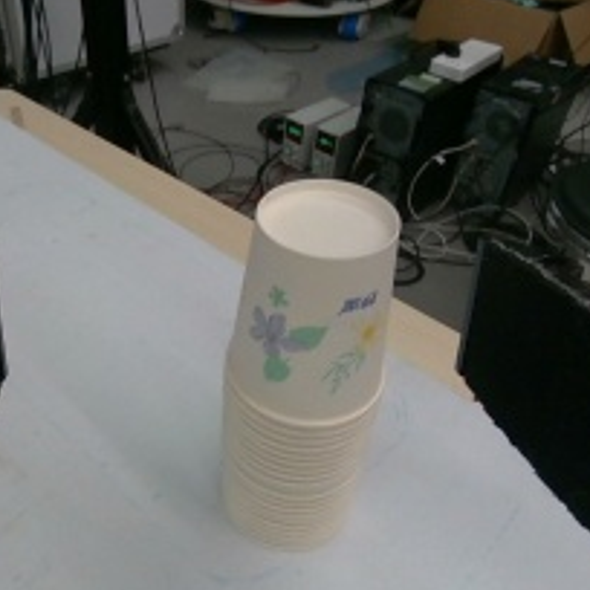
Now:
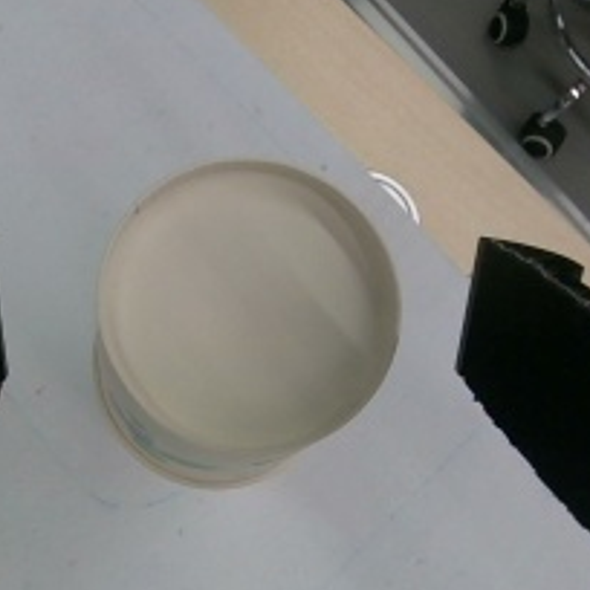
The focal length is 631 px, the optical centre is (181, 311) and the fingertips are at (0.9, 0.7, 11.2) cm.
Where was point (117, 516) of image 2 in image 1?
[229, 589]
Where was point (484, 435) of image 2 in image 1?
[528, 507]
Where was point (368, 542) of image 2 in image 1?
out of view
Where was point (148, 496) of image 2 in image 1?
[255, 570]
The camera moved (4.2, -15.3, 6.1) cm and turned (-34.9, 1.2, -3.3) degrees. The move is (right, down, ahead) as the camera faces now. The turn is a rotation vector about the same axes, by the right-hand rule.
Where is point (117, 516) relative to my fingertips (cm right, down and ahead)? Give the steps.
Match in image 1: (229, 589)
Lens distortion: small
Corrected for the turn = (229, 589) rotated by (34.9, -1.2, 3.3) degrees = (208, 189)
Shift in y = 189 - 516 = -327 px
Pixels from centre = 189 - 311 = -122 px
Depth = (focal length * move down - pixels from centre * move ahead) / shift = (631 * (-15.3) - (-122) * 6.1) / (-327) = (-9654.3 - (-744.2)) / (-327) = -8910.1 / (-327) = 27.2 cm
Right of the camera = (x - centre x) * depth / focal length = (117 - 181) * 27.2 / 631 = -2.8 cm
Down from the camera = (y - centre y) * depth / focal length = (516 - 311) * 27.2 / 631 = 8.8 cm
From the fingertips = (right, down, depth) - fingertips = (-2.8, 8.8, 27.2) - (0.9, 0.7, 11.2) = (-3.7, 8.1, 16.0) cm
Between the fingers? no
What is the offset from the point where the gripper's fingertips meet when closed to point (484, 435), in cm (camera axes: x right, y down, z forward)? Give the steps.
Match in image 1: (528, 507)
Lens distortion: small
Corrected for the turn = (528, 507) rotated by (34.9, -1.2, 3.3) degrees = (508, 130)
Shift in y = 130 - 435 = -305 px
Pixels from centre = 130 - 311 = -181 px
Depth = (focal length * move down - pixels from centre * move ahead) / shift = (631 * (-15.3) - (-181) * 6.1) / (-305) = (-9654.3 - (-1104.1)) / (-305) = -8550.2 / (-305) = 28.0 cm
Right of the camera = (x - centre x) * depth / focal length = (484 - 181) * 28.0 / 631 = 13.4 cm
Down from the camera = (y - centre y) * depth / focal length = (435 - 311) * 28.0 / 631 = 5.5 cm
From the fingertips = (right, down, depth) - fingertips = (13.4, 5.5, 28.0) - (0.9, 0.7, 11.2) = (12.5, 4.8, 16.8) cm
Between the fingers? no
